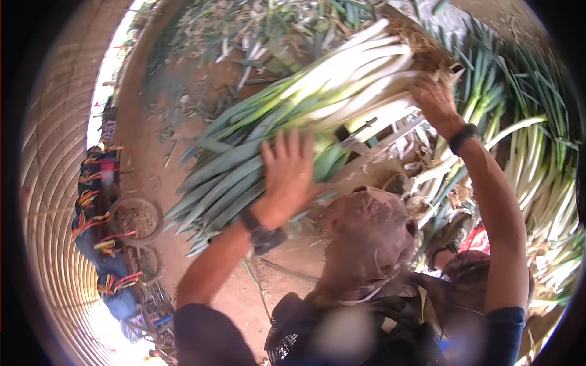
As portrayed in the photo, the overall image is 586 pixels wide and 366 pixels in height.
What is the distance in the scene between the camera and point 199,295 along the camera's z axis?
22.2 cm

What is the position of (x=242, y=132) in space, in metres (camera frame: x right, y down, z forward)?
(-0.157, -0.134, 0.434)

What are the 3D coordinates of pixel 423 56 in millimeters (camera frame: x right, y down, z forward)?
(302, -333, 324)

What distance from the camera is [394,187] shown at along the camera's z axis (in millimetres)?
615

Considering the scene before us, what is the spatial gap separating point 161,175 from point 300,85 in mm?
1843

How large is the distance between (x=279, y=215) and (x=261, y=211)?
2.9cm

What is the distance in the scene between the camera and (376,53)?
15.31 inches

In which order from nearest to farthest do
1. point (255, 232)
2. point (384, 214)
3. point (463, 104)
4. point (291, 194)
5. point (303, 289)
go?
point (384, 214) → point (255, 232) → point (291, 194) → point (463, 104) → point (303, 289)

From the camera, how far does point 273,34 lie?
76.4 cm

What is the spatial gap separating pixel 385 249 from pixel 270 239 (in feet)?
0.654

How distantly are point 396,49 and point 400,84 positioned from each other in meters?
0.120

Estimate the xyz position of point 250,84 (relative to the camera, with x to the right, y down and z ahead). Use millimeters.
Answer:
(-310, -564, 903)

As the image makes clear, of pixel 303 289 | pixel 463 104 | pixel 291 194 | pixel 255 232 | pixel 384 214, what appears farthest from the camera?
pixel 303 289

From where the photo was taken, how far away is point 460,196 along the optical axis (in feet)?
1.710

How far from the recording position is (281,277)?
2.934ft

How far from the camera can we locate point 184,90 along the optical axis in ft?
3.843

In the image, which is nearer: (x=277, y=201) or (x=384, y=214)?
(x=384, y=214)

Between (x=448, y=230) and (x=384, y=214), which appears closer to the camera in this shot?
(x=384, y=214)

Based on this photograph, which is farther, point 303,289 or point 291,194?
point 303,289

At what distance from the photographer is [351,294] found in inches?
13.17

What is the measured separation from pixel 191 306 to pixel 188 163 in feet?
3.602

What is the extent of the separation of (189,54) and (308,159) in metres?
1.834

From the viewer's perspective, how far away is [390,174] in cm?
66.8
